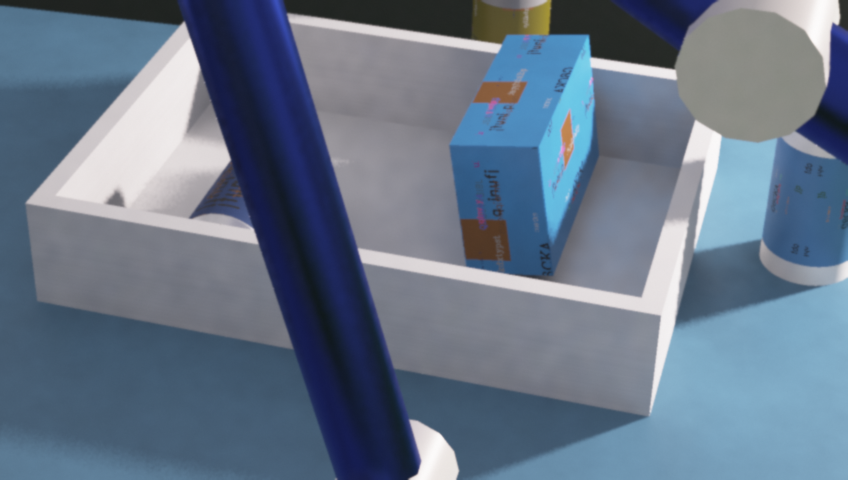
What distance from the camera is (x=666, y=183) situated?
4.200ft

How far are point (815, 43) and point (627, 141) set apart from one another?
690 mm

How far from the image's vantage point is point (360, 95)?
1.339 meters

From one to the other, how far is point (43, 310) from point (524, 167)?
12.66 inches

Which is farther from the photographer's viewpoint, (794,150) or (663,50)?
(663,50)

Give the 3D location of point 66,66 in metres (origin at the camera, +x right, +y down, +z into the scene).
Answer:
(-0.285, -0.138, 1.413)

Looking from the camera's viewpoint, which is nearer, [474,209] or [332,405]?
[332,405]

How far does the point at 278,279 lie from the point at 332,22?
23.58 inches

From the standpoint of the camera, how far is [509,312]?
105.1 cm

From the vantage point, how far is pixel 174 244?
3.582 ft

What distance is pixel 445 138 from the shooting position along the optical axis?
4.352 ft

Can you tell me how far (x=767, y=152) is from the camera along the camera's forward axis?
4.350 feet

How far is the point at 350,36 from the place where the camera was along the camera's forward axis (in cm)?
131.4

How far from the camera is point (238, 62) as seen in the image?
0.697 m

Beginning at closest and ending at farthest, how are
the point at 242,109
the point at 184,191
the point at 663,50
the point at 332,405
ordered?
1. the point at 242,109
2. the point at 332,405
3. the point at 184,191
4. the point at 663,50

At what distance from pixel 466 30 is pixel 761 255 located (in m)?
0.605

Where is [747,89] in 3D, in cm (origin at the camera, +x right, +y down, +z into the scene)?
(11.3, -5.3, 62.2)
